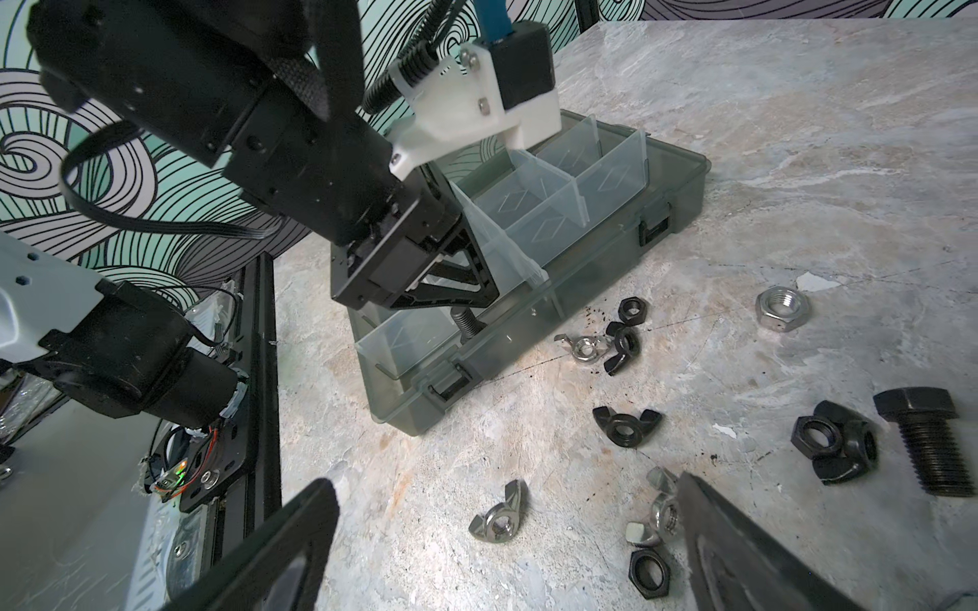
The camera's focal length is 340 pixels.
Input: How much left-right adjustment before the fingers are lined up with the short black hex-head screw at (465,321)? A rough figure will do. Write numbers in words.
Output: Twenty-six millimetres left
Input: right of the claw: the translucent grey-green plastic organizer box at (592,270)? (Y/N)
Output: Y
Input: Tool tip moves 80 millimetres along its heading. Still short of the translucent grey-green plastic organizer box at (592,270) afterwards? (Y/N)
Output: Y
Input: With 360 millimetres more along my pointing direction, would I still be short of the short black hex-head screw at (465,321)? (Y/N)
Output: N
